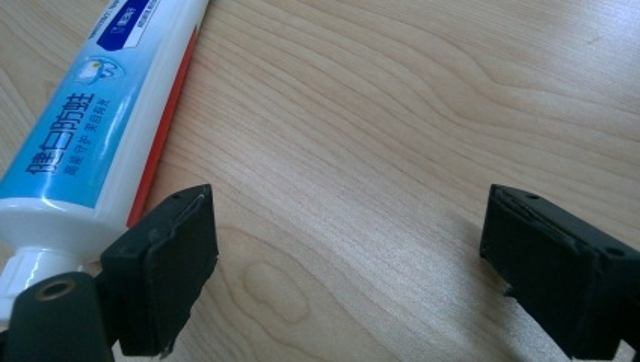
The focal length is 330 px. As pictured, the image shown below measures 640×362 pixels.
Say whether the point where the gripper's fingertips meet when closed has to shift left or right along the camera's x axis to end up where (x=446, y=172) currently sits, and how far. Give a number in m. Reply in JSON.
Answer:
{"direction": "right", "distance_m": 0.037}

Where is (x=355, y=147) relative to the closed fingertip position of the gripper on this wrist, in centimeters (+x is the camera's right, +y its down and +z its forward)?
(0.5, -2.0, 1.7)

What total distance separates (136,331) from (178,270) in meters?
0.01

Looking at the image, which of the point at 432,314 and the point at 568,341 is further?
the point at 432,314

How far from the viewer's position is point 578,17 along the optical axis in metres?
0.15

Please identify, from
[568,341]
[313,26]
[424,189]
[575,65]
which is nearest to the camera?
[568,341]

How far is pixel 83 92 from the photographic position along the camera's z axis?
0.11 m

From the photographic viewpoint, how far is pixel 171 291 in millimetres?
67

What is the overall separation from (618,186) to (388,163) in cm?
7.7

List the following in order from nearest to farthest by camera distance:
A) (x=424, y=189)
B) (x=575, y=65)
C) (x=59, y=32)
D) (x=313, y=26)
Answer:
(x=424, y=189) < (x=575, y=65) < (x=313, y=26) < (x=59, y=32)

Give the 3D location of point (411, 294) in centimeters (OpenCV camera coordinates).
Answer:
(2.8, 3.5, 10.0)

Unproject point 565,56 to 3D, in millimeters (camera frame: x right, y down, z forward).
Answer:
(106, -54, 141)

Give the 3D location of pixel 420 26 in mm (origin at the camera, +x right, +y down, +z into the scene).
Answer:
(49, -76, 160)

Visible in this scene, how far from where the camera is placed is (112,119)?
0.349ft

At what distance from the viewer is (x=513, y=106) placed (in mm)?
131

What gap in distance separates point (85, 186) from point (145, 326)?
5.3 cm

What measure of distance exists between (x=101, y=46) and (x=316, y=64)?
3.41 inches

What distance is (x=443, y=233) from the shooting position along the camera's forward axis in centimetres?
10.9

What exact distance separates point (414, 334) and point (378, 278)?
0.02 meters

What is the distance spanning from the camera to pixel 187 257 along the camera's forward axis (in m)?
0.07

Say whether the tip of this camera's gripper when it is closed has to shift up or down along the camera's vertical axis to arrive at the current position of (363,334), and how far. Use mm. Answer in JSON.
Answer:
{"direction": "down", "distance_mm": 39}

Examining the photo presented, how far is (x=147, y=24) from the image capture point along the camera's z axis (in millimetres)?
134

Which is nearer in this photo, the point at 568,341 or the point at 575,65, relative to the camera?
the point at 568,341

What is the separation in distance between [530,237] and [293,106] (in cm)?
10.2

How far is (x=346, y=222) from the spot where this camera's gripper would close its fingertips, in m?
0.008

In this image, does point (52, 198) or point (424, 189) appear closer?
point (52, 198)

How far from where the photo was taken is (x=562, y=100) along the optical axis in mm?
130
